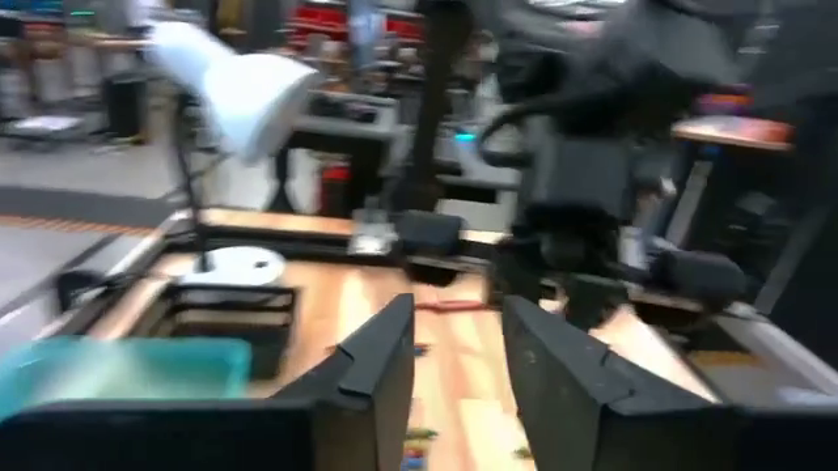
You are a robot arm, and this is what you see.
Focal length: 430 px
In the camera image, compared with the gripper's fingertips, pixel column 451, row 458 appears lower.
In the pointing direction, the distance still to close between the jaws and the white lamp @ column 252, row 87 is 35.0 cm.
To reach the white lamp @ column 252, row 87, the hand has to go left.
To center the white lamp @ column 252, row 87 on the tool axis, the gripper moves 18.2 cm to the left and 5.5 cm up.
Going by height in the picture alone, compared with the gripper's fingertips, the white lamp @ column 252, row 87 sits higher.
